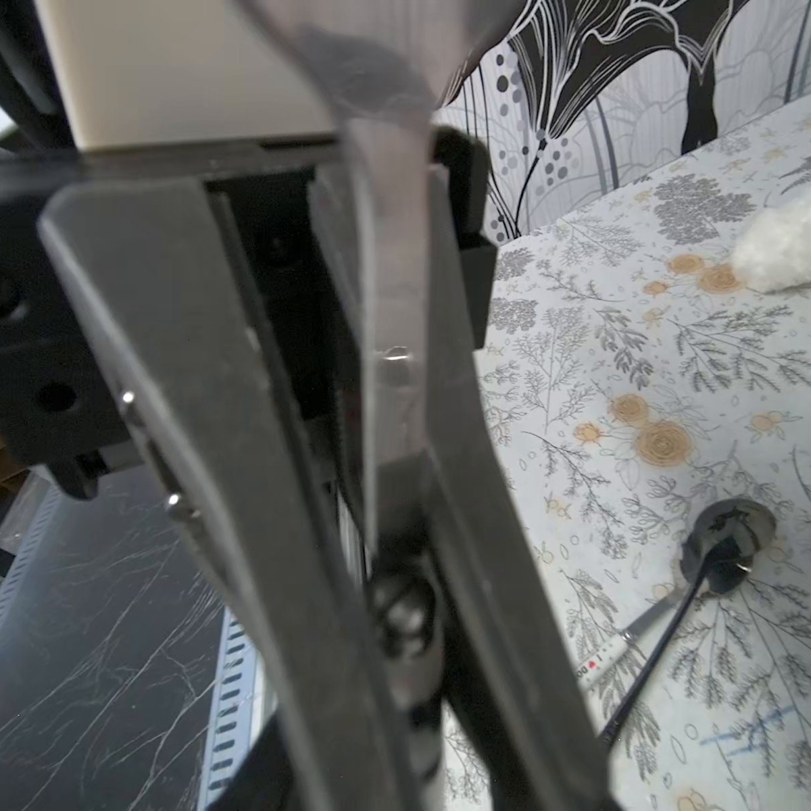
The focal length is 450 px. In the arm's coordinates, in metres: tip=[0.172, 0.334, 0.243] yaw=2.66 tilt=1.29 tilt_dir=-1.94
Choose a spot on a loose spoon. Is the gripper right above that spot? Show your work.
Loose spoon: at (726, 545)
Going straight down, the gripper lands: below the image
Gap right in the image ≈ 0.124 m
Gap up in the image ≈ 0.113 m
Image right, in the arm's axes = (cos(yaw), sin(yaw)) = (cos(2.66), sin(2.66)) = (-0.886, 0.463)
Image up, in the arm's axes = (-sin(yaw), cos(yaw)) = (-0.463, -0.886)
Move = gap right * image right + gap up * image up = 0.124 * (-0.886, 0.463) + 0.113 * (-0.463, -0.886) = (-0.162, -0.043) m
New position = tip + move = (0.172, 0.334) + (-0.162, -0.043) = (0.010, 0.291) m
Length of the move = sqrt((-0.162)^2 + (-0.043)^2) = 0.168 m
Lined up (within 0.02 m)? 0.168 >= 0.02, so no
